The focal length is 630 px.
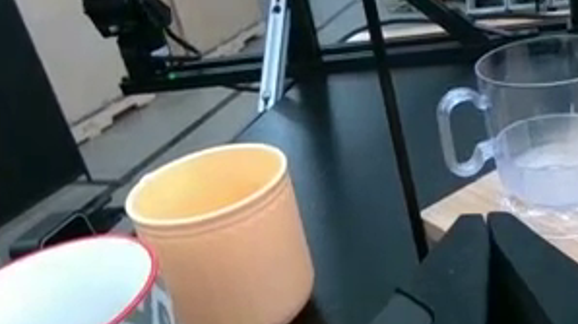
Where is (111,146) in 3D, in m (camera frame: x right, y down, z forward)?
(-0.828, -0.081, 3.267)

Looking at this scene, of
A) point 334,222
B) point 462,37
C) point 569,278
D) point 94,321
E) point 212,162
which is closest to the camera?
point 569,278

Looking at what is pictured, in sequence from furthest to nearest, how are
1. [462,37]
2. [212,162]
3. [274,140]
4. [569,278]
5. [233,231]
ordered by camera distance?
[462,37] > [274,140] > [212,162] > [233,231] > [569,278]

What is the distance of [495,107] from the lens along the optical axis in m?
0.288

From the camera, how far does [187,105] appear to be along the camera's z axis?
11.786 ft

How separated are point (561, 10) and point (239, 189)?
0.561 metres

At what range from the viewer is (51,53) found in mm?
3147

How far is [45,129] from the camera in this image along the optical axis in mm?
2806

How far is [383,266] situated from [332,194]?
4.53 inches

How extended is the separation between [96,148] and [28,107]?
57.4cm

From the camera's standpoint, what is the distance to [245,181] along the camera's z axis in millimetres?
383

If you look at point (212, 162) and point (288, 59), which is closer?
point (212, 162)

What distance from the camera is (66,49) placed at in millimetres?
3208

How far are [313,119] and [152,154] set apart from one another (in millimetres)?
2480

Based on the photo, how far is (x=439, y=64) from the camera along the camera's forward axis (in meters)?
0.717

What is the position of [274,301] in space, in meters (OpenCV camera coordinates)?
(-0.006, 0.075, 0.353)

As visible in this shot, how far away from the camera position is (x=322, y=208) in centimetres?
48.0

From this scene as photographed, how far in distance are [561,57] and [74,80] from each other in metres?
3.175

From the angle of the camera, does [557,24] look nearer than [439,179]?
No

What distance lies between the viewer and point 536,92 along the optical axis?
266 mm

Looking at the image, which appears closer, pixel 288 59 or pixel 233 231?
pixel 233 231

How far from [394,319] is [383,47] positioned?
0.270 m

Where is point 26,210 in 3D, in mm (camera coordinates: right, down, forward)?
(-997, 184, 2718)
